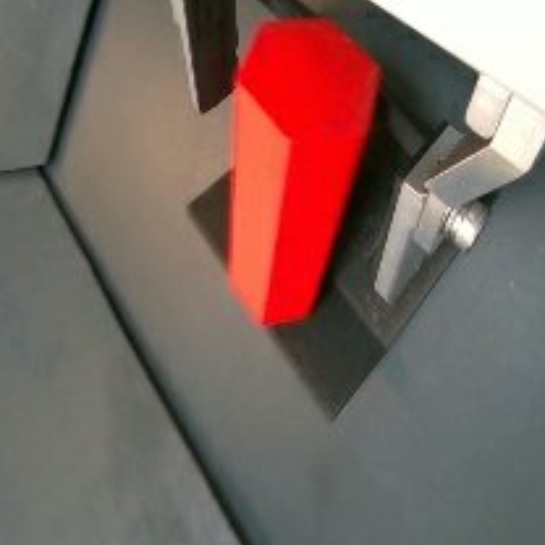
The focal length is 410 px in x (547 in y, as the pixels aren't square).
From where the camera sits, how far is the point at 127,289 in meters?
0.330

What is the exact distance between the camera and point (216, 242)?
0.227m

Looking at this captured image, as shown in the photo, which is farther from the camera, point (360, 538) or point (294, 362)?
point (360, 538)

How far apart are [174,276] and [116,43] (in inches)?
5.60

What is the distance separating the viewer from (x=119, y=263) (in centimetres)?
33.3

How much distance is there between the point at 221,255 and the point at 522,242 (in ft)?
0.482

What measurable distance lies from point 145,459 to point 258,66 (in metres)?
0.235

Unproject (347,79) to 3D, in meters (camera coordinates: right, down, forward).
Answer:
(0.025, -0.049, 0.136)

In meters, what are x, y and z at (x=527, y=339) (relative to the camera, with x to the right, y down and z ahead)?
(0.115, 0.022, 0.182)

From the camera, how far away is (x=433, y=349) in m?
0.205

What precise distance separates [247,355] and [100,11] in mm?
231

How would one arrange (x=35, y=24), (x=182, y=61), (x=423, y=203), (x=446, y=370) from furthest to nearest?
(x=35, y=24) → (x=182, y=61) → (x=446, y=370) → (x=423, y=203)

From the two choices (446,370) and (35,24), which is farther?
(35,24)

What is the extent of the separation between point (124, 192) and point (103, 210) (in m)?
0.031

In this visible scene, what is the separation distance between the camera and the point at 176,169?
287 mm

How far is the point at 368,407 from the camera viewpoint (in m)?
0.228

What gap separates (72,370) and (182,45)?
0.199 m

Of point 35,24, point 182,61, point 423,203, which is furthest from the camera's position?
point 35,24

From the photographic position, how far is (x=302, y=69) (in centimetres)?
13.6

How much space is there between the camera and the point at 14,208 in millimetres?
362

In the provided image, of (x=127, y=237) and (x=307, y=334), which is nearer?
(x=307, y=334)

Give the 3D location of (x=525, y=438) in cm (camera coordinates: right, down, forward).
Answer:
(11.6, 5.7, 18.7)

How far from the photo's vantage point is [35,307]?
0.331 metres
